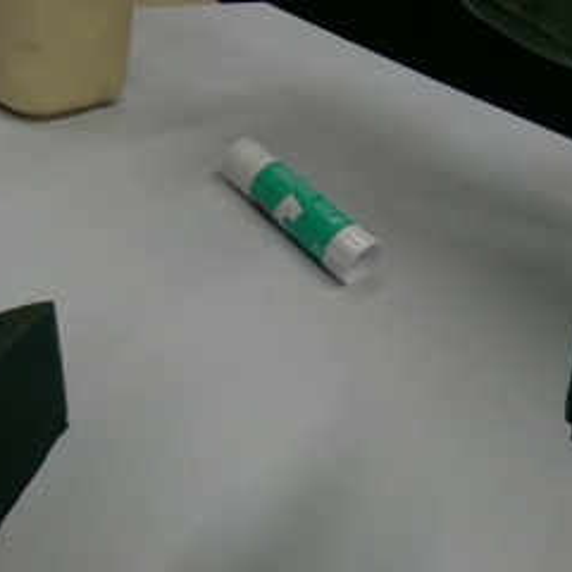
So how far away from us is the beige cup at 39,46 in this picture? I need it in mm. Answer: 258 millimetres
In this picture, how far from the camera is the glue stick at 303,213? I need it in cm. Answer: 24.8 centimetres
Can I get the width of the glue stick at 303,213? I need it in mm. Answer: 24 millimetres
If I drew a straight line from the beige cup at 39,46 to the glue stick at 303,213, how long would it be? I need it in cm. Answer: 15.7 centimetres
